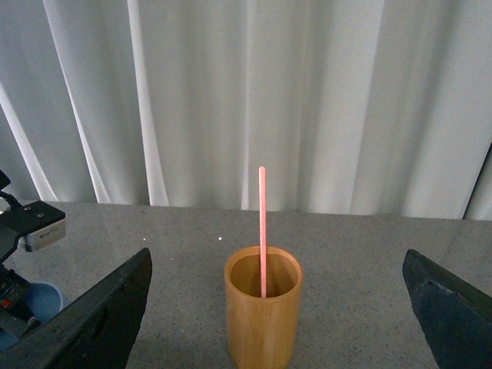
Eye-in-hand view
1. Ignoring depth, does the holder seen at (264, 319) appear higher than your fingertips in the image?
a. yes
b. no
b
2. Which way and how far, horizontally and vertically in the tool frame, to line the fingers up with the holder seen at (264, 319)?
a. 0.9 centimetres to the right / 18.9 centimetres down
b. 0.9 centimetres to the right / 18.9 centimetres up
a
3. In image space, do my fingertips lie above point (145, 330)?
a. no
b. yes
b
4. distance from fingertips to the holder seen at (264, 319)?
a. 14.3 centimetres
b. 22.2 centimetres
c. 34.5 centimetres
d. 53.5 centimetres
b
